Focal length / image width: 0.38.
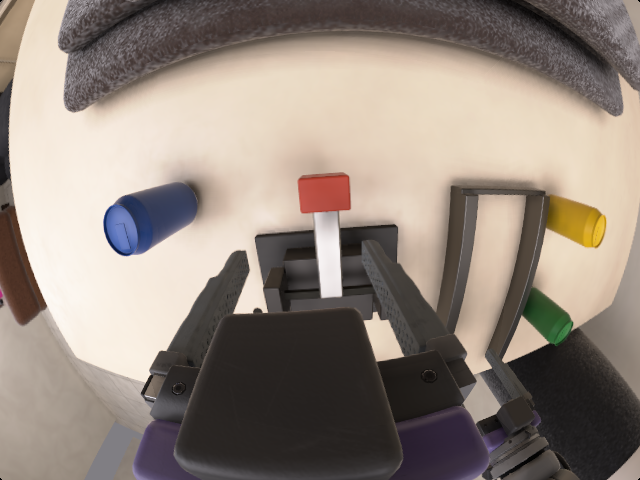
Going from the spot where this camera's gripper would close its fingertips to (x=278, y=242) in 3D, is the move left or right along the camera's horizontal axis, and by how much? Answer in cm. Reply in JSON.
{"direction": "left", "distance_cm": 3.7}

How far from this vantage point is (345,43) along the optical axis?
0.210 m

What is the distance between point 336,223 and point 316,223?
0.017 m

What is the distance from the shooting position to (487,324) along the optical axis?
34.5 cm

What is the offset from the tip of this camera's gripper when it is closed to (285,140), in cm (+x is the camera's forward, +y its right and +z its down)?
(8.2, -2.8, -12.2)

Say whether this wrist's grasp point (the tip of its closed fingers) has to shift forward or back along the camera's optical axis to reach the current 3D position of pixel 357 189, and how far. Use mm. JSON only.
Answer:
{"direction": "forward", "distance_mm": 101}

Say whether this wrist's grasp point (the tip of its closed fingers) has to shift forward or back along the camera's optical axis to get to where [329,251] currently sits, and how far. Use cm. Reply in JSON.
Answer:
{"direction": "forward", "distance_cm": 3.9}

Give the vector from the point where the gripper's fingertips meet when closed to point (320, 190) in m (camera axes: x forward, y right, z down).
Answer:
(0.013, 0.011, -0.049)

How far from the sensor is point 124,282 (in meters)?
0.313

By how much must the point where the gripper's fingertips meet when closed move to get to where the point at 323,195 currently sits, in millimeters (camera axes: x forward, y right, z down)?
(14, 14, -45)

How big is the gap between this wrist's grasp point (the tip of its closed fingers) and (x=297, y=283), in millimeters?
95

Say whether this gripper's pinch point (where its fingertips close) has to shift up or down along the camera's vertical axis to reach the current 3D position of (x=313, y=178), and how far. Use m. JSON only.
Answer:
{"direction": "up", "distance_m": 0.058}

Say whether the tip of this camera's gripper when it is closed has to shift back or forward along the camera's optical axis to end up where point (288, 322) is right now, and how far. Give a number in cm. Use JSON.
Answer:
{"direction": "back", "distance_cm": 12.2}

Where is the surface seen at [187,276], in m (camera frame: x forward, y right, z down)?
(0.307, -0.190, 0.052)

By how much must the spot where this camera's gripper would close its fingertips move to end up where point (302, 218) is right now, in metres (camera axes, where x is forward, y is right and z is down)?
(0.112, -0.010, -0.036)

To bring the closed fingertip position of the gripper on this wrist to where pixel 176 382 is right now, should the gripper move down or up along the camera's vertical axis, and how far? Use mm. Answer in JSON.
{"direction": "down", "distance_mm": 29}

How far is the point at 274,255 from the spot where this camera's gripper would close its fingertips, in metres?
0.122

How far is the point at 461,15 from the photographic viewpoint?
5.41 inches

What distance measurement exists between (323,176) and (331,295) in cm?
11.0
